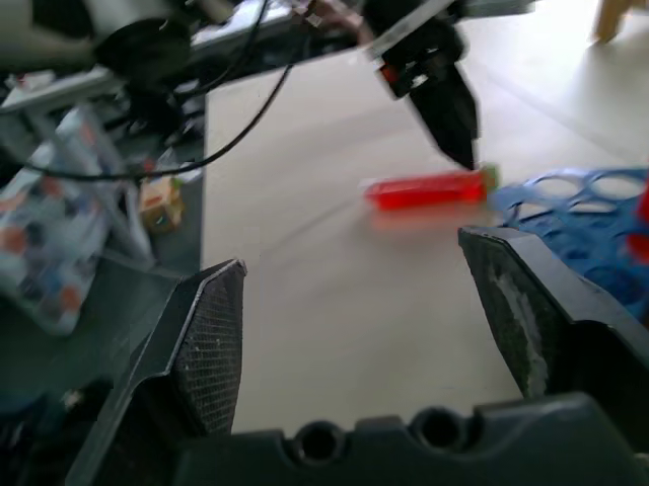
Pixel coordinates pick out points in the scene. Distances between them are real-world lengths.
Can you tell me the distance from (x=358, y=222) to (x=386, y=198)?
0.032m

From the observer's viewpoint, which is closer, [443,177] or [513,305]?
[513,305]

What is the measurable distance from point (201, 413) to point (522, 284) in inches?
2.36

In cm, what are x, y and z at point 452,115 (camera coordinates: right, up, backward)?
(9.2, 8.8, -27.6)

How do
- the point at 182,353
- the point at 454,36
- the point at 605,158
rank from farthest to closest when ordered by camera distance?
the point at 605,158
the point at 454,36
the point at 182,353

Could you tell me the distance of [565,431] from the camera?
0.047 meters

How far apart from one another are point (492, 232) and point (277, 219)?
0.291 m

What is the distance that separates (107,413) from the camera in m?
0.057

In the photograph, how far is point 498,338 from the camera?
82mm

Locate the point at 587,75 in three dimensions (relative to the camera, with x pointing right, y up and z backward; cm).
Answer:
(32.9, 20.6, -48.4)

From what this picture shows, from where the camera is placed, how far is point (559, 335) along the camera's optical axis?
0.204ft

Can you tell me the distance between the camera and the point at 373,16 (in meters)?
0.249

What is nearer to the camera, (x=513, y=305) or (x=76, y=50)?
(x=513, y=305)

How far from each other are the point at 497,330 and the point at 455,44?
0.229m

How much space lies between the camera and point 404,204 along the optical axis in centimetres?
34.7

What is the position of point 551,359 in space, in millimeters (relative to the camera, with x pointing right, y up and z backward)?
(38, -19, -65)

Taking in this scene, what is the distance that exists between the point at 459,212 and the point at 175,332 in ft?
1.007

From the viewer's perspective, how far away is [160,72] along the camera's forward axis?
11.37 inches

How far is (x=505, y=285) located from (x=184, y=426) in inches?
2.49

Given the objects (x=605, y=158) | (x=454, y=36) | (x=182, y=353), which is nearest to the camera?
(x=182, y=353)

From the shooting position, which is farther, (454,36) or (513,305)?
(454,36)

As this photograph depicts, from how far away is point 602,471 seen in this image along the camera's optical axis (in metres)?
0.043

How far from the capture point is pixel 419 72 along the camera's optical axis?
26.2cm
